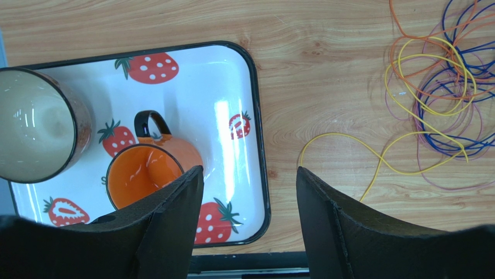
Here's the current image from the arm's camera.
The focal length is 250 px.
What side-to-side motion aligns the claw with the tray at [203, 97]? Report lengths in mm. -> I need to move sideways to line up with the tray at [203, 97], and the move is 63 mm left.
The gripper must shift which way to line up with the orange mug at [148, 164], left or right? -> From the hand's current position, the orange mug at [148, 164] is to the left.
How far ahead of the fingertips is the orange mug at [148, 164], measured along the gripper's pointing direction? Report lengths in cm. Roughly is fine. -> The orange mug at [148, 164] lies ahead of the gripper tips, along the gripper axis, by 11 cm.
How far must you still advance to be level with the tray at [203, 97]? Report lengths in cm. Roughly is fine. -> The approach-axis offset between the TCP and the tray at [203, 97] is 17 cm.
